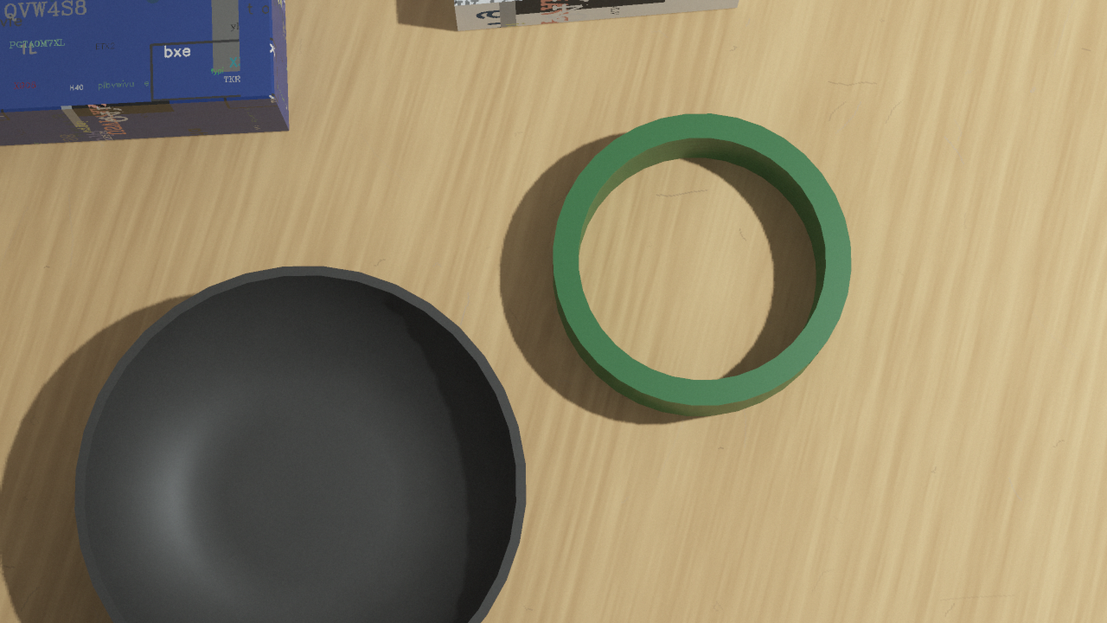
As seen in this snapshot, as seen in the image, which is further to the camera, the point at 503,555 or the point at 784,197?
the point at 784,197

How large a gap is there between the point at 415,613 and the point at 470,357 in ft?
0.261

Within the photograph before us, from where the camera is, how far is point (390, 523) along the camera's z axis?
2.134 feet

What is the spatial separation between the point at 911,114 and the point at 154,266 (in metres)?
0.247

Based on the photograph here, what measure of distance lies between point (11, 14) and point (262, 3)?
0.077 meters

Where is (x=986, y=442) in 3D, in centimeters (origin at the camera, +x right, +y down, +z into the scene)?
(13.6, 4.1, 66.0)

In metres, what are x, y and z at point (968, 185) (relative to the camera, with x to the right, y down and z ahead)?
(0.133, -0.040, 0.675)

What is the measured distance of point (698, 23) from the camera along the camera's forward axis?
68.5cm

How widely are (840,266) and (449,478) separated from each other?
13.7 cm

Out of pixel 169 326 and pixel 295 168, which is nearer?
pixel 169 326

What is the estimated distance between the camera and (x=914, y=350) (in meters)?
0.665

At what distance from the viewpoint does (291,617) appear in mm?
644

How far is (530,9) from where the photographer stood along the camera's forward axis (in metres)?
0.668

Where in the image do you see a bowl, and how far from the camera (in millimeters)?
(301,461), 654 millimeters

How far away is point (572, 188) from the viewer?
2.132ft

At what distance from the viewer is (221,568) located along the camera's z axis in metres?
0.648

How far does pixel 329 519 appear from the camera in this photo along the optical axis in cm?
65.1
